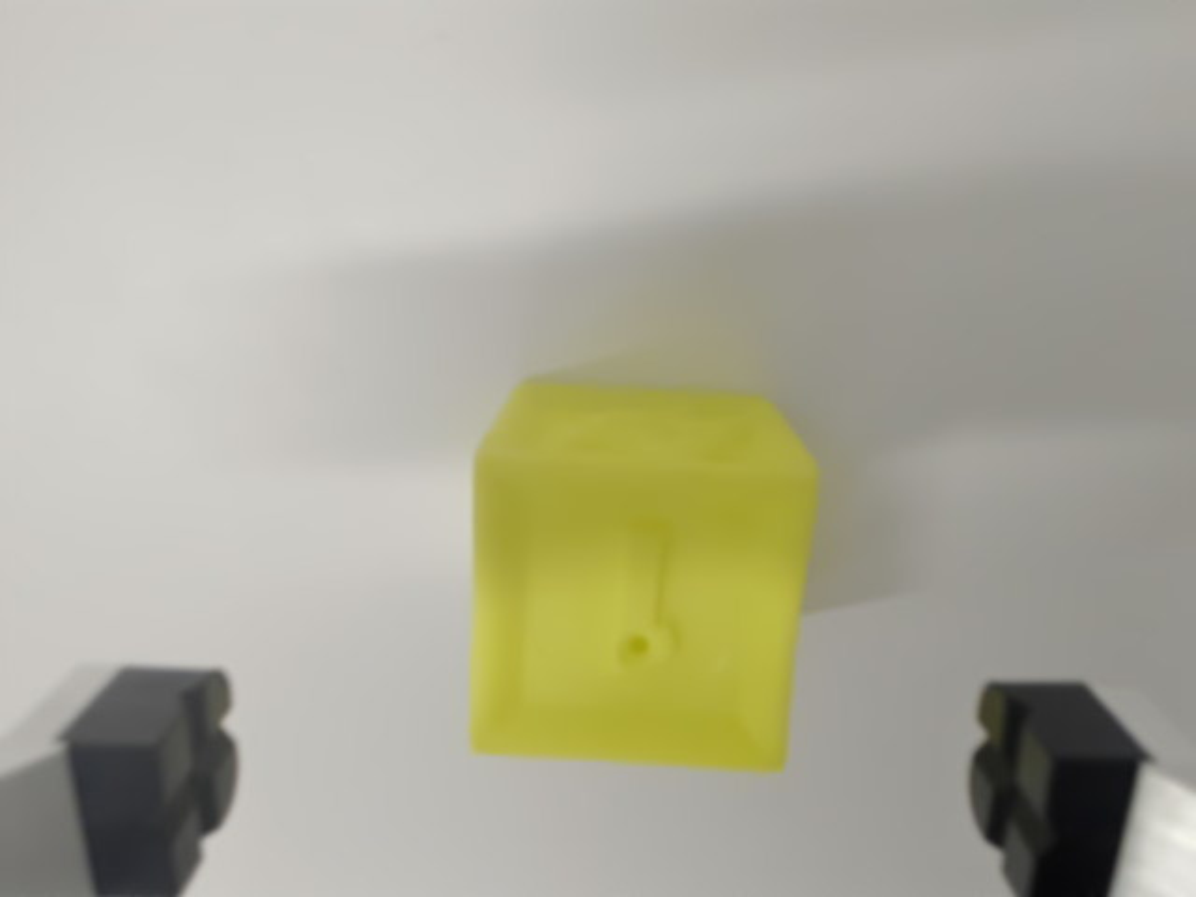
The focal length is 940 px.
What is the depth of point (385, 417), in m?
0.199
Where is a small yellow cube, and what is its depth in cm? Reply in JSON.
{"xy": [645, 514], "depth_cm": 15.2}
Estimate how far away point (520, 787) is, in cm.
22.5
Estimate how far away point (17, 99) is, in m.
0.181
